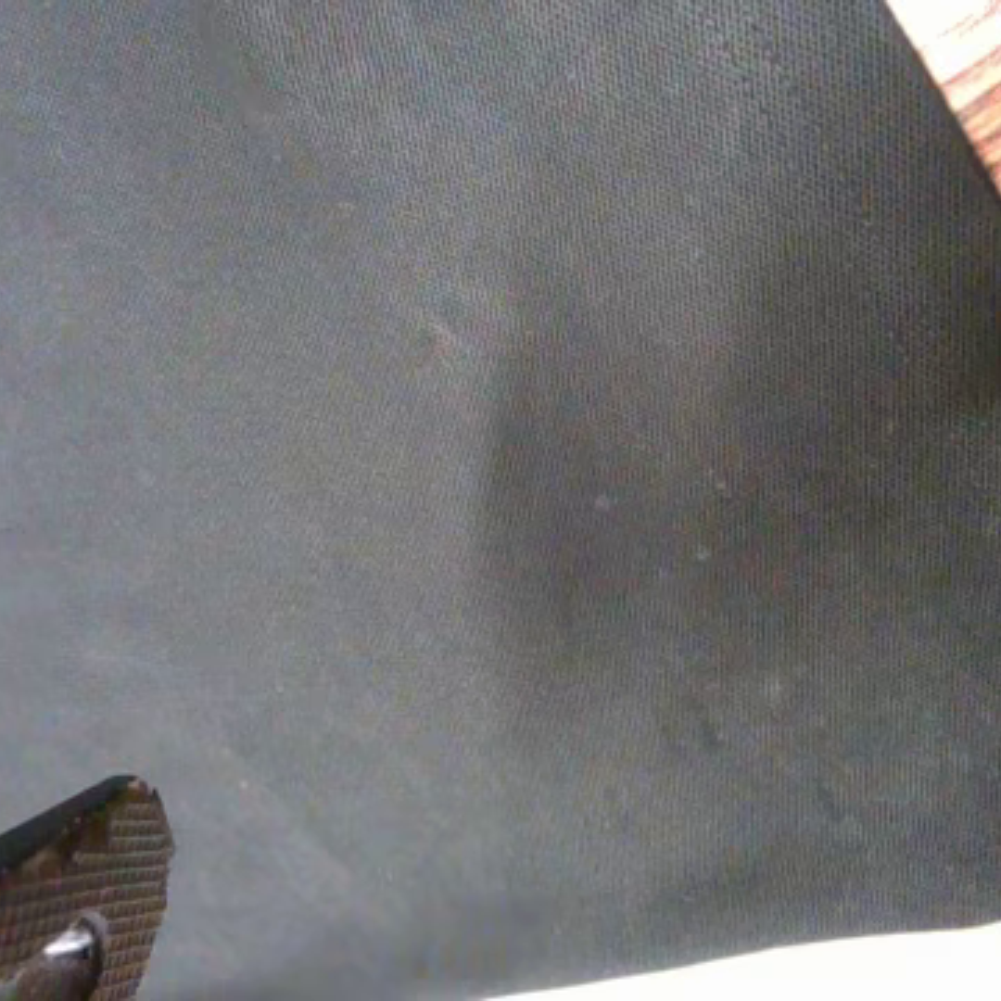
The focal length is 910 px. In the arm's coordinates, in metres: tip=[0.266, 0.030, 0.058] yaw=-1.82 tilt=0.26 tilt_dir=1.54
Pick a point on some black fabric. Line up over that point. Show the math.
Black fabric: at (418, 440)
Spot straight below the gripper: (688, 522)
Error right in the picture ~ -0.049 m
Error up in the picture ~ 0.009 m
Picture right, in the arm's axes = (cos(yaw), sin(yaw)) = (cos(-1.82), sin(-1.82)) = (-0.247, -0.969)
Picture up, in the arm's axes = (-sin(yaw), cos(yaw)) = (0.969, -0.247)
Move = error right * picture right + error up * picture up = -0.049 * (-0.247, -0.969) + 0.009 * (0.969, -0.247) = (0.021, 0.045) m
Target = tip + move = (0.266, 0.030) + (0.021, 0.045) = (0.287, 0.075) m
Length of the move = sqrt(0.021**2 + 0.045**2) = 0.050 m
Lined up before the move (within 0.02 m)? 0.050 >= 0.02, so no
